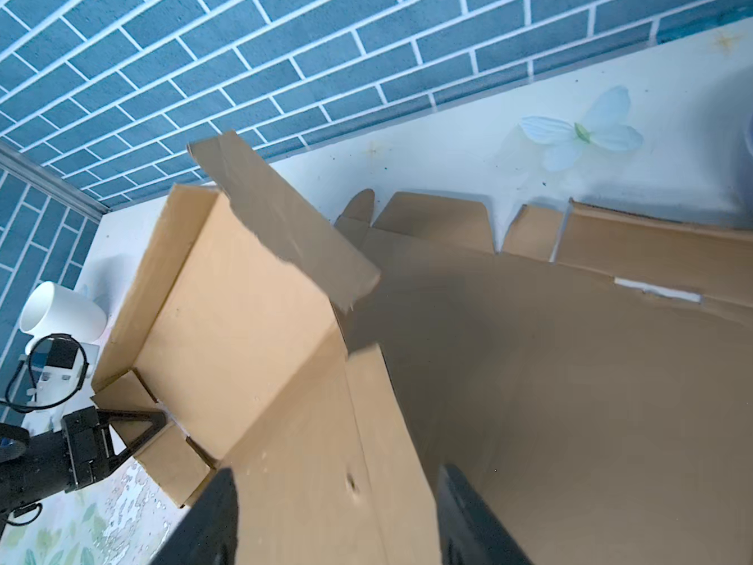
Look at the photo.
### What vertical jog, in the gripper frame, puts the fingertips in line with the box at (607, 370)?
It's 12.5 cm down in the gripper's frame.

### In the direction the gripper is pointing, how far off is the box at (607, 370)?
18.3 cm from the fingertips.

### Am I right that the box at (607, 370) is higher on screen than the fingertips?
Yes.

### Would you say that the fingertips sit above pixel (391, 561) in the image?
Yes.

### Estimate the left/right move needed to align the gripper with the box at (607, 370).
23.3 cm to the right, approximately.

